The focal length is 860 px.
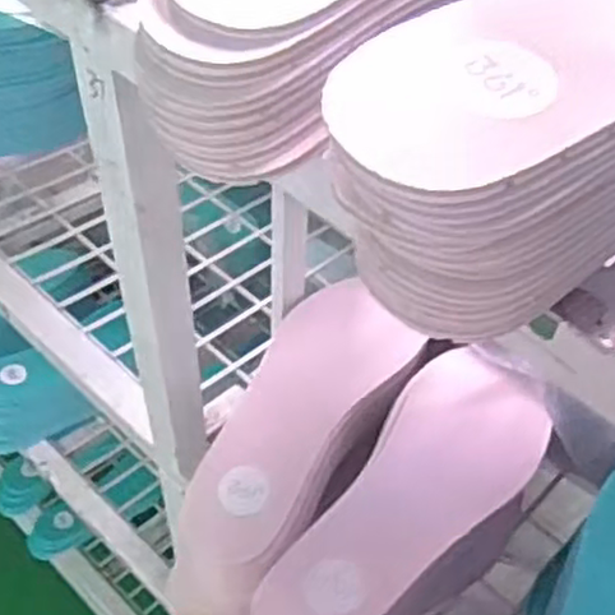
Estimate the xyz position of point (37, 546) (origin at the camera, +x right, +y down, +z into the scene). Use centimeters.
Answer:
(-37.0, 32.8, 121.1)

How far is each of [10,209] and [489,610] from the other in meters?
0.488

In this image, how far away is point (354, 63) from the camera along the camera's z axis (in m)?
0.190

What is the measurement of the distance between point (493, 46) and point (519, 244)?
0.048 meters

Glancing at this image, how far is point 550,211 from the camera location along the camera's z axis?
0.187m

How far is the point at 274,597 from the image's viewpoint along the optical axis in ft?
1.341

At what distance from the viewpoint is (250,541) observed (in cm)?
43.2

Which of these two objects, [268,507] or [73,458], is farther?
[73,458]

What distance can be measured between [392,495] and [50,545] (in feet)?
2.919

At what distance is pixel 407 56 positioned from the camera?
192 mm

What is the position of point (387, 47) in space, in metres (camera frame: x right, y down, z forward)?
(0.018, -0.059, 0.193)

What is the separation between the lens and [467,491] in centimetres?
44.3

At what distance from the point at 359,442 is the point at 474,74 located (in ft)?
0.995

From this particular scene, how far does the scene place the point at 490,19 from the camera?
7.97 inches

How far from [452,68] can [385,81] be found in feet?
0.054

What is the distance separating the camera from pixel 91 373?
1.983 ft

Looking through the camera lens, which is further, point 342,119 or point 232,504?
point 232,504

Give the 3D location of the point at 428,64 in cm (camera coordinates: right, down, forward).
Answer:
(2.7, -5.5, 19.1)

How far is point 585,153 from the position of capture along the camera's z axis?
0.598 feet

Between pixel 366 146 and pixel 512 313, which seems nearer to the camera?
pixel 366 146

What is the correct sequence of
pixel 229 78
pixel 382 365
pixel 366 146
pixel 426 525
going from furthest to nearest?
pixel 382 365 → pixel 426 525 → pixel 229 78 → pixel 366 146

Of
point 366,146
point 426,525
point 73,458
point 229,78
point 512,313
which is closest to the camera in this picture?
point 366,146

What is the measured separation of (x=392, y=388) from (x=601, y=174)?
0.995ft
